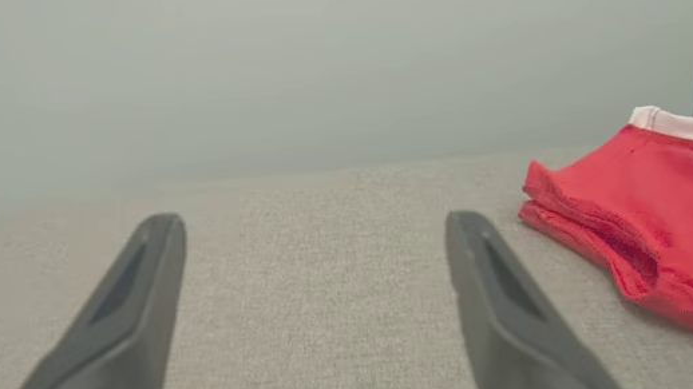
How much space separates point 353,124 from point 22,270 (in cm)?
39.4

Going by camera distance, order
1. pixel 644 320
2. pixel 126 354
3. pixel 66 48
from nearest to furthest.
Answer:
pixel 126 354
pixel 644 320
pixel 66 48

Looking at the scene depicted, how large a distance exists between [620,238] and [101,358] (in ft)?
0.886

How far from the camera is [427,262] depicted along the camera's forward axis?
12.80 inches

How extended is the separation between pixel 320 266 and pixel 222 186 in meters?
0.138

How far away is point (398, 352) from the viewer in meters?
0.272

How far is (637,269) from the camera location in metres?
0.284

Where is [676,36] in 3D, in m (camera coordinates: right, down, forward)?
(0.330, -0.158, 0.660)

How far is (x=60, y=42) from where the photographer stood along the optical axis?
65.2 cm

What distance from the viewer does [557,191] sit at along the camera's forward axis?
0.327 m

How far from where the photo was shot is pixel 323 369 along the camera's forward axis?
270 mm

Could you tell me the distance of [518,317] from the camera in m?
0.082

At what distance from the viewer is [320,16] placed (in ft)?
2.110

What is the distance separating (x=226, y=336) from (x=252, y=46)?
420 millimetres

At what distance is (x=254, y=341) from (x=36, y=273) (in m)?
0.164

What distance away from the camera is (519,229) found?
0.341 metres

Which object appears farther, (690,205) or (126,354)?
(690,205)

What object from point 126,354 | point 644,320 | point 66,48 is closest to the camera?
point 126,354

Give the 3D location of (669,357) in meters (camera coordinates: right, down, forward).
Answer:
(0.118, 0.060, 0.250)

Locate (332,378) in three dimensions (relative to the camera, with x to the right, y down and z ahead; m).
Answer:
(-0.005, 0.072, 0.264)

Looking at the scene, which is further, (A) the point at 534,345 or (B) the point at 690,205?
(B) the point at 690,205

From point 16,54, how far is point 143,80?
0.131 meters

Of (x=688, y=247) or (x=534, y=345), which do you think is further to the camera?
(x=688, y=247)
